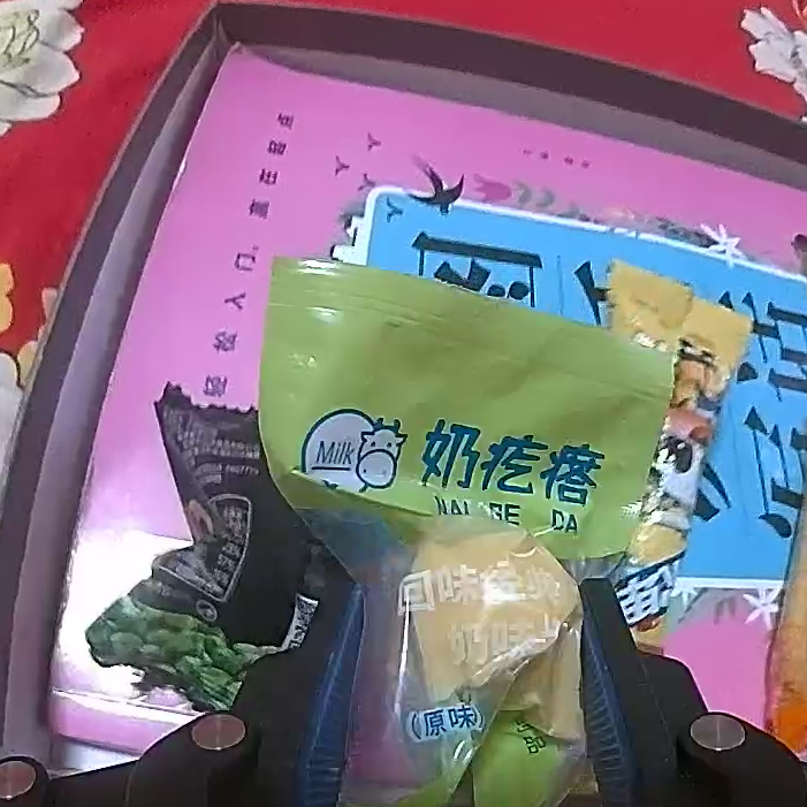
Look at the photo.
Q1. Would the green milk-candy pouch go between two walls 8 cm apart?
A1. Yes.

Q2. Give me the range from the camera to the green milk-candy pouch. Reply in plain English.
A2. Along the camera's viewing axis, the green milk-candy pouch is 11.5 cm out.

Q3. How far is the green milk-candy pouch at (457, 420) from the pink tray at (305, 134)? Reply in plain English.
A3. A string stretched from the green milk-candy pouch to the pink tray would measure 13.8 cm.

